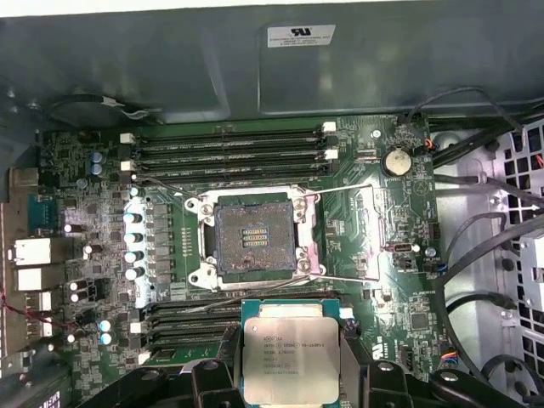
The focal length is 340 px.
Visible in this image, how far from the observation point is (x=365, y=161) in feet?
0.864

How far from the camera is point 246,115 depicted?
0.255 metres

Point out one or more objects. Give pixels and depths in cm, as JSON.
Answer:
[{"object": "cpu", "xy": [291, 360], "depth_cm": 14.9}, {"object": "black-framed socket", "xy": [254, 240], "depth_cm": 25.4}]

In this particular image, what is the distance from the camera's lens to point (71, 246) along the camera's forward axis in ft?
0.822

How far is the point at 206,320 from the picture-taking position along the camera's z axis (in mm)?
249

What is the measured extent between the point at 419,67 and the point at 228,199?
0.153 m

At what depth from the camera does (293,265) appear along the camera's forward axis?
0.826ft

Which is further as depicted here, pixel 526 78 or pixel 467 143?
pixel 467 143

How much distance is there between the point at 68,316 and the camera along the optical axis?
0.815ft

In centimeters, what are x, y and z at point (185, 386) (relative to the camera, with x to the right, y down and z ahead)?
(-2.6, 5.5, 10.4)

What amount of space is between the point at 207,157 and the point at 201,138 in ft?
0.050

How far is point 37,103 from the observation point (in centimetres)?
20.2

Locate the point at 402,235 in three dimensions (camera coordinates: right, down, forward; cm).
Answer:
(10.2, 2.1, 26.1)

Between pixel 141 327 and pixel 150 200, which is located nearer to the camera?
pixel 141 327

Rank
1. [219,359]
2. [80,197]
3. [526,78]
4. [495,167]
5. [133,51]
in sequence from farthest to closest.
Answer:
1. [495,167]
2. [80,197]
3. [526,78]
4. [133,51]
5. [219,359]

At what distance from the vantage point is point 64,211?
0.833 ft

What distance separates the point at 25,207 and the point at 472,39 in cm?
29.5

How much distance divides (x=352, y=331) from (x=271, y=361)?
0.038 metres
